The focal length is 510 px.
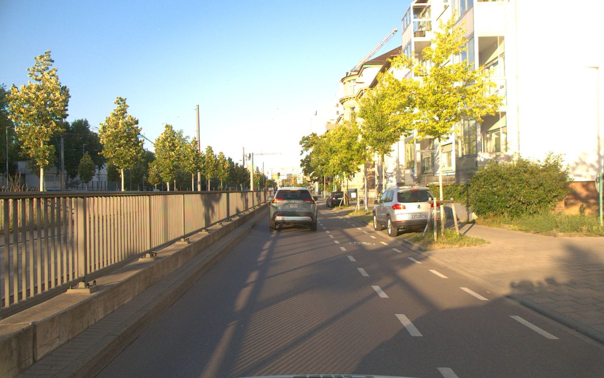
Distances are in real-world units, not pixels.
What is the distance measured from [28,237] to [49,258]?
39cm

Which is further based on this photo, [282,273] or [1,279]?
[282,273]

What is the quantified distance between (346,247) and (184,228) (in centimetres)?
524

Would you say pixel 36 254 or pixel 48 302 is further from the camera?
pixel 48 302

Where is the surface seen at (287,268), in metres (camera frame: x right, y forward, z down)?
(-0.40, 10.15, 1.56)

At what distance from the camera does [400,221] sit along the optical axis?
1715 cm

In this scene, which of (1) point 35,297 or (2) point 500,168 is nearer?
(1) point 35,297

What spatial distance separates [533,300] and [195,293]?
4907 mm

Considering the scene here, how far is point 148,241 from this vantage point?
7668mm

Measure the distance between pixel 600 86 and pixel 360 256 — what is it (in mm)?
14339

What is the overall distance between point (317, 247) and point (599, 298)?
7.91 metres

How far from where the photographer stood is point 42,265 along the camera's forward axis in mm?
4466

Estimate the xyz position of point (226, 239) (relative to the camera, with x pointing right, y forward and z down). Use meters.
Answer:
(-2.23, 14.15, 1.43)

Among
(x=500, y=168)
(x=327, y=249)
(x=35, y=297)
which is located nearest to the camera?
(x=35, y=297)

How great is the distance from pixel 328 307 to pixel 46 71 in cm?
1665

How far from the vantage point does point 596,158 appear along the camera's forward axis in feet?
66.7

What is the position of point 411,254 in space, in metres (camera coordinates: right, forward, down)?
(2.67, 12.98, 1.65)

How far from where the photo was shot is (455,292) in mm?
7999

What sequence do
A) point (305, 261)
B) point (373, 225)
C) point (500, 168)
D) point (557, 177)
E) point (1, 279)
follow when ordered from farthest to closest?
point (373, 225), point (500, 168), point (557, 177), point (305, 261), point (1, 279)

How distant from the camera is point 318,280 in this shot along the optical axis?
28.8 ft

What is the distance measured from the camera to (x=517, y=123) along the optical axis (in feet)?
67.6

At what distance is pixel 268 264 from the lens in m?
10.6

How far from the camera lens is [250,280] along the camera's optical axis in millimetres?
8667
